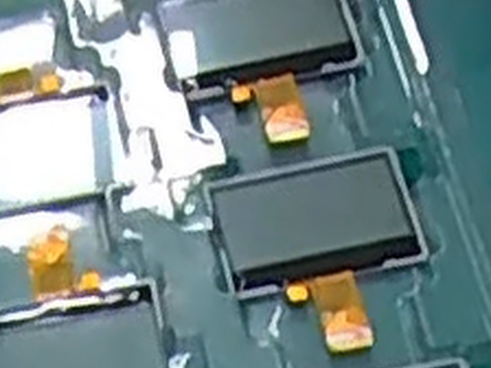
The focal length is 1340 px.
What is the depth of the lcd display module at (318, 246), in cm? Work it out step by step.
Endpoints: (226, 277), (424, 238)
Actual size ~ 4.6 cm
Size in the image = sqrt((424 - 226)**2 + (277 - 238)**2) = 202 px
Distance from the camera = focal length * actual size / size in the image = 1340 * 4.6 / 202 = 30.5 cm
